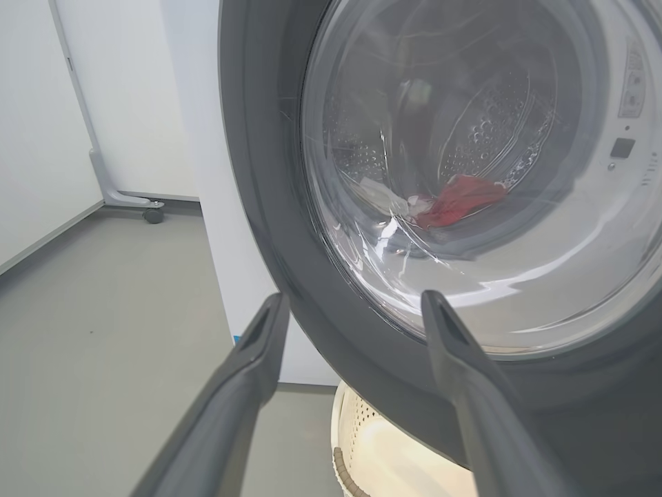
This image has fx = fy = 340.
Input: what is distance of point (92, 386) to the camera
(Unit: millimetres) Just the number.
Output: 566
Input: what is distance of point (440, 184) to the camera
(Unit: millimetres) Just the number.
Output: 439
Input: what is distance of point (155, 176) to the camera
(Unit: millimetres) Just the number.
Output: 939
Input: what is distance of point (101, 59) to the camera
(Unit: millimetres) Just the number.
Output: 783
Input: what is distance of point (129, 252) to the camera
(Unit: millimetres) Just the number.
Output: 874
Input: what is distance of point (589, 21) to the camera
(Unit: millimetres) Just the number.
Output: 282
